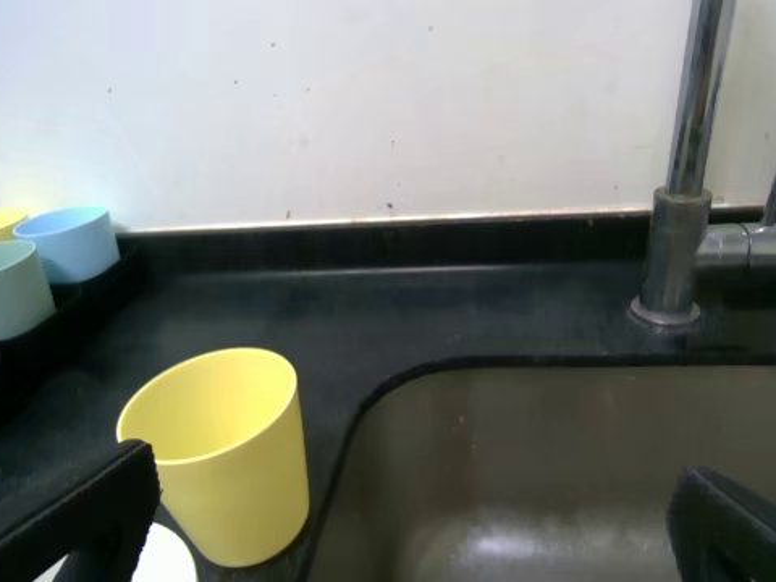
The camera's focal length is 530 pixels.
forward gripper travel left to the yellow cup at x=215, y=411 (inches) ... 5
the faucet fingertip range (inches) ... 13
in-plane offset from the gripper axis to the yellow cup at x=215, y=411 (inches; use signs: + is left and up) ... [4, -4]
